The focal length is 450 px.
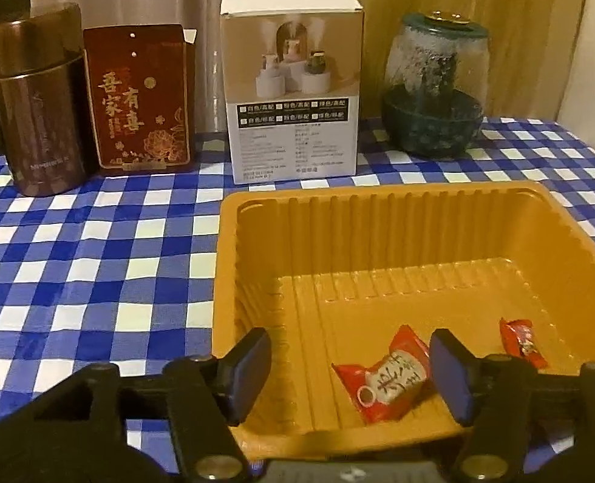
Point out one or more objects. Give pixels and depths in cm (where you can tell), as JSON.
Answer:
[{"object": "brown canister", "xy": [40, 105], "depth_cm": 39.4}, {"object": "red printed box", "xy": [143, 99], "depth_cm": 43.1}, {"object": "orange plastic tray", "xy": [424, 219], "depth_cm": 35.4}, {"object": "dark green glass jar", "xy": [433, 86]}, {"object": "white product box", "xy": [293, 86], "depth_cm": 41.7}]

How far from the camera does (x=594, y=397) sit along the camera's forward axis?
0.071m

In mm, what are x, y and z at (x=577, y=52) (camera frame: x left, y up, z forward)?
(-438, 303, 575)

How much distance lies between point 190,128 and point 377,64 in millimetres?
255

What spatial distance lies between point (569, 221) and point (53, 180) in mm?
499

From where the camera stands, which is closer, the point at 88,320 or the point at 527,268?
the point at 88,320

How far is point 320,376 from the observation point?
0.288 metres

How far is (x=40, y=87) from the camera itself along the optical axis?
1.261 ft

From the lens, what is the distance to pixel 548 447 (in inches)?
8.93

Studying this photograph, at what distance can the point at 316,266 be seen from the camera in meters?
0.361

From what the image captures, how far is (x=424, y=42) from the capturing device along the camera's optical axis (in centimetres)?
44.0

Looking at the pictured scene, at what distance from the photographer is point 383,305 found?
339 millimetres

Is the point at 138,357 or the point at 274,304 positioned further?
the point at 274,304

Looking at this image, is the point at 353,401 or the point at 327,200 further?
the point at 327,200

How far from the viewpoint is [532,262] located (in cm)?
34.6

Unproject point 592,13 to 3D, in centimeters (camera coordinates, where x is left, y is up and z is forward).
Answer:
(-44.0, 35.1, 51.9)

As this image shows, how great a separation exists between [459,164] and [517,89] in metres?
0.221

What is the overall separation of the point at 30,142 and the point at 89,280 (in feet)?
0.591
